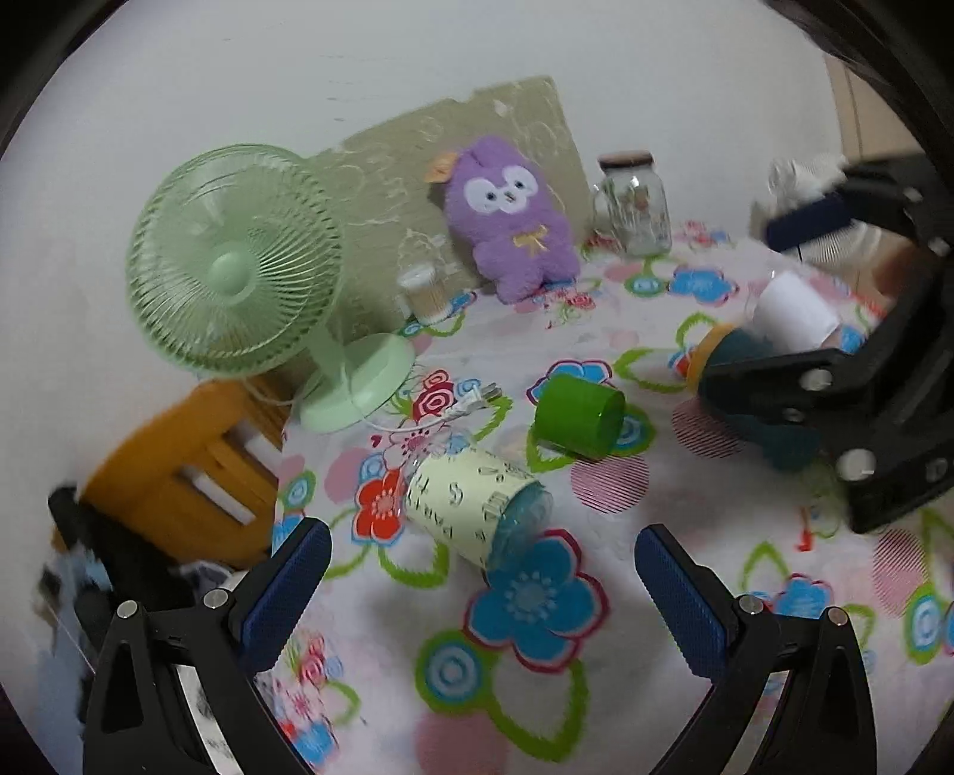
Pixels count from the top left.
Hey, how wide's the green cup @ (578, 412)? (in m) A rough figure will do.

0.06

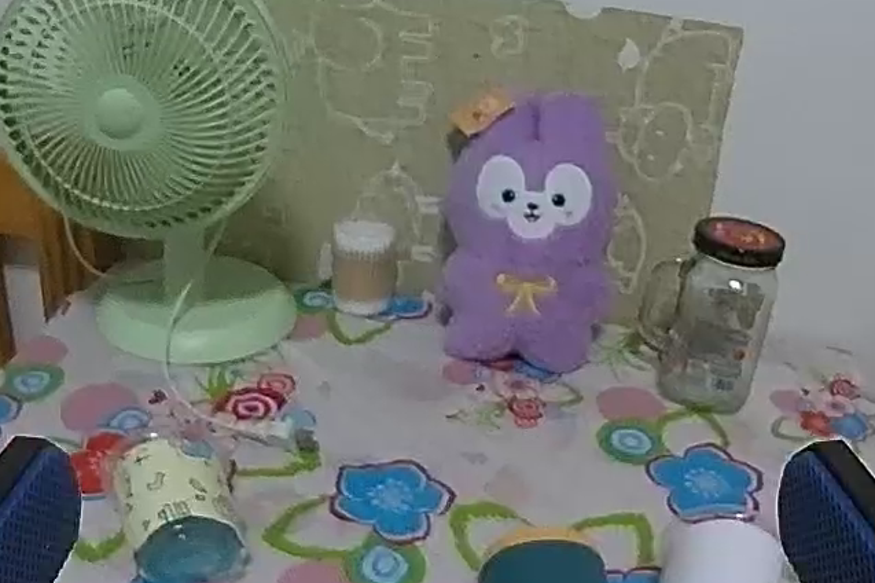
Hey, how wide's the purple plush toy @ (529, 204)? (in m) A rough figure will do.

0.13

